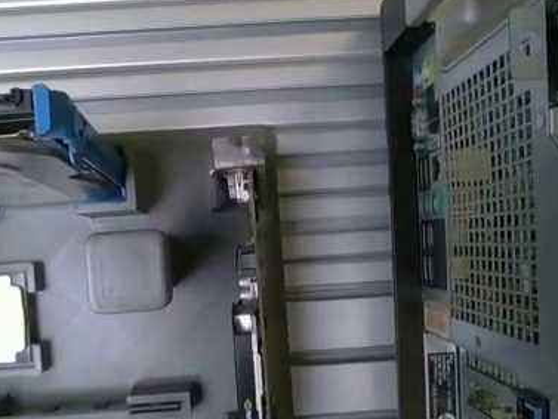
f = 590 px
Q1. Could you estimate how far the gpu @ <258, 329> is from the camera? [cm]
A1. about 27.0 centimeters

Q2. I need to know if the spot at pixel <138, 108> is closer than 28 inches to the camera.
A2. yes

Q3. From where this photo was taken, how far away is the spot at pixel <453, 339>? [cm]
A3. about 29.2 centimeters

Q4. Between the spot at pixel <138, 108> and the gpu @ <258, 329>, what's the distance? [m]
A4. about 0.159 meters

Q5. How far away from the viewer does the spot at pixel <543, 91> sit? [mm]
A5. about 208 millimeters

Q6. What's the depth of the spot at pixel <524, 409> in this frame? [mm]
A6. about 217 millimeters

